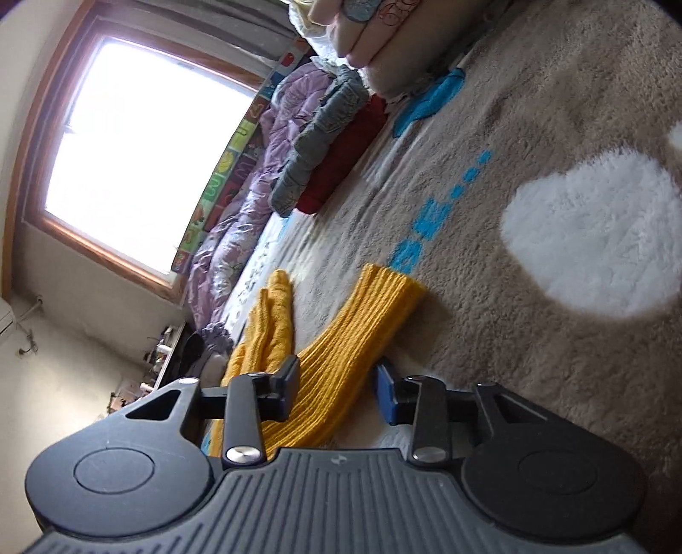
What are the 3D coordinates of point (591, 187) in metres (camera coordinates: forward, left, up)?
(0.078, -0.086, 0.034)

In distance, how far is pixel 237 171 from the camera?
1.726 metres

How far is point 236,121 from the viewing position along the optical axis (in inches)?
66.62

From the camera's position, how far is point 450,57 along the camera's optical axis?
9.49 inches

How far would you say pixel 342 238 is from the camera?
0.973 ft

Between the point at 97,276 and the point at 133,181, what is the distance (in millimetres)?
786

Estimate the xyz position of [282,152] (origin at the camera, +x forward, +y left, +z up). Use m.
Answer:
(1.438, 0.269, 0.665)

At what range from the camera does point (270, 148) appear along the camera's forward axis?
4.933 ft

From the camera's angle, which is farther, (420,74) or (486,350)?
(420,74)

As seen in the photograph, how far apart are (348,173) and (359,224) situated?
0.610 feet

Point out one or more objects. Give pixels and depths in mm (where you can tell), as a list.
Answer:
- window (141,158)
- ribbed sleeve (358,341): 139 mm

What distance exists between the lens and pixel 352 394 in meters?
0.135

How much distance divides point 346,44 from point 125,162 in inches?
81.78

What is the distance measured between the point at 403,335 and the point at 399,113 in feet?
0.932

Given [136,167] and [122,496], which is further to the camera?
[136,167]

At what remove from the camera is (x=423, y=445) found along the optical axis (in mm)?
60

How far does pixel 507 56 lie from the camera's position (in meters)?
0.146

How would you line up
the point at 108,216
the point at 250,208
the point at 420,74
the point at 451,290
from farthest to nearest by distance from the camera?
the point at 108,216
the point at 250,208
the point at 420,74
the point at 451,290
